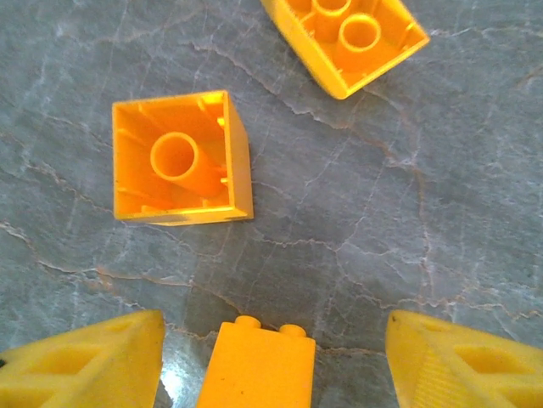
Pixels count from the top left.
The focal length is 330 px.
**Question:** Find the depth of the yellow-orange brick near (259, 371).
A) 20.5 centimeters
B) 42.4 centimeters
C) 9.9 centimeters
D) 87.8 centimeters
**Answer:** C

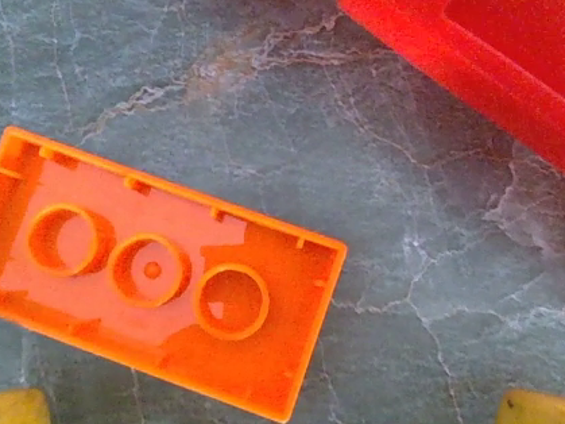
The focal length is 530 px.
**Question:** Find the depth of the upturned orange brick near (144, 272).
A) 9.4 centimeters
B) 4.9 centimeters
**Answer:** A

